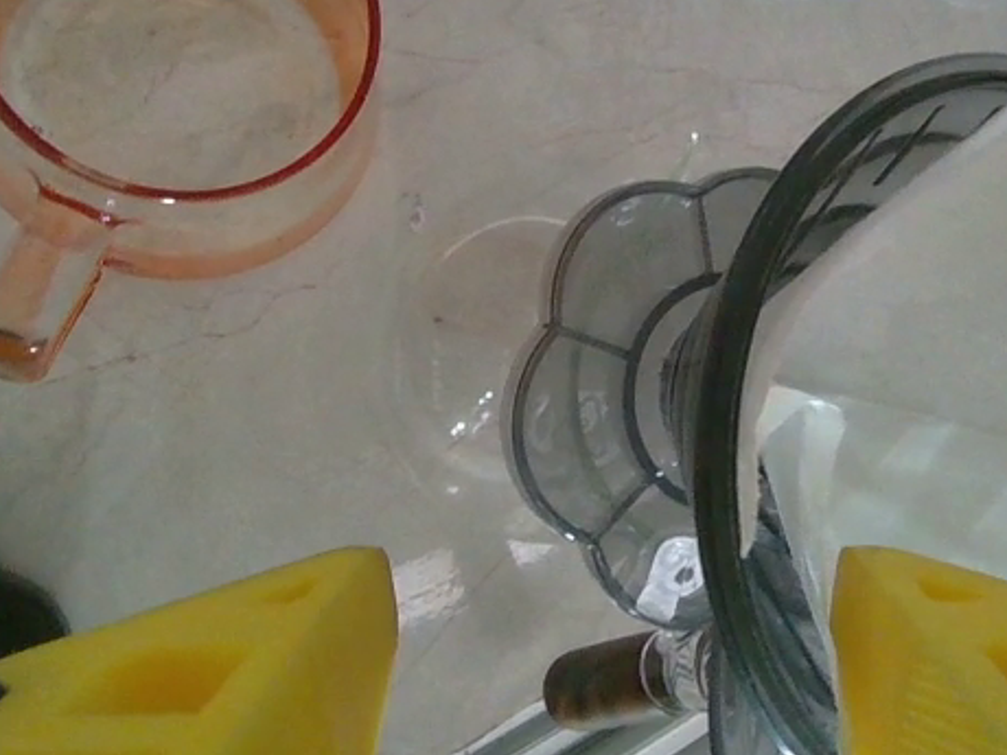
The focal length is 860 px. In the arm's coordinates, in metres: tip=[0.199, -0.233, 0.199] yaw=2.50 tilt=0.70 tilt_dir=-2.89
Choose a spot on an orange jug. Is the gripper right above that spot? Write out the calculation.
Orange jug: pixel (149, 68)
Spot straight below the gripper: (321, 427)
Offset right in the image ≈ -0.048 m
Offset up in the image ≈ 0.100 m
Image right, in the arm's axes = (cos(yaw), sin(yaw)) = (cos(2.50), sin(2.50)) = (-0.801, 0.598)
Image up, in the arm's axes = (-sin(yaw), cos(yaw)) = (-0.598, -0.801)
Move = offset right × image right + offset up × image up = -0.048 × (-0.801, 0.598) + 0.100 × (-0.598, -0.801) = (-0.021, -0.109) m
Goal = tip + move = (0.199, -0.233) + (-0.021, -0.109) = (0.178, -0.342) m
Length of the move = √((-0.021)² + (-0.109)²) = 0.111 m
Lined up (within 0.02 m)? 0.111 ≥ 0.02, so no
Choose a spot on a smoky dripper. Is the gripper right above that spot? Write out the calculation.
Smoky dripper: pixel (620, 399)
Spot straight below the gripper: (321, 427)
Offset right in the image ≈ 0.037 m
Offset up in the image ≈ 0.014 m
Image right, in the arm's axes = (cos(yaw), sin(yaw)) = (cos(2.50), sin(2.50)) = (-0.801, 0.598)
Image up, in the arm's axes = (-sin(yaw), cos(yaw)) = (-0.598, -0.801)
Move = offset right × image right + offset up × image up = 0.037 × (-0.801, 0.598) + 0.014 × (-0.598, -0.801) = (-0.038, 0.011) m
Goal = tip + move = (0.199, -0.233) + (-0.038, 0.011) = (0.161, -0.222) m
Length of the move = √((-0.038)² + 0.011²) = 0.040 m
Lined up (within 0.02 m)? 0.040 ≥ 0.02, so no
